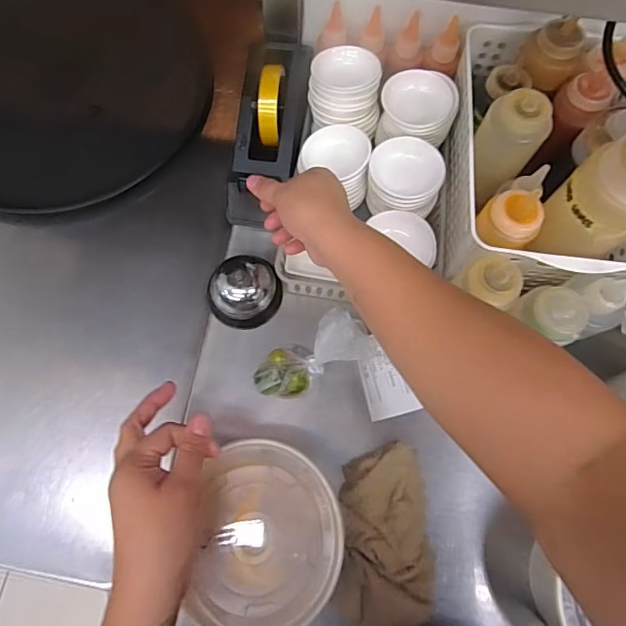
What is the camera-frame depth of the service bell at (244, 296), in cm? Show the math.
Opposite edges: (206, 292), (283, 292)
Real span across the view ≈ 8.3 cm
Span in the image = 283 - 206 = 77 px
Focal length ≈ 490 px
Distance from the camera = focal length × real span / span in the image = 490 × 8.3 / 77 = 52.8 cm
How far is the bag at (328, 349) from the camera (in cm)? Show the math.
Opposite edges: (254, 385), (362, 326)
Real span across the view ≈ 11.8 cm
Span in the image = √((362 - 254)² + (385 - 326)²) = 123 px
Distance from the camera = focal length × real span / span in the image = 490 × 11.8 / 123 = 47.0 cm
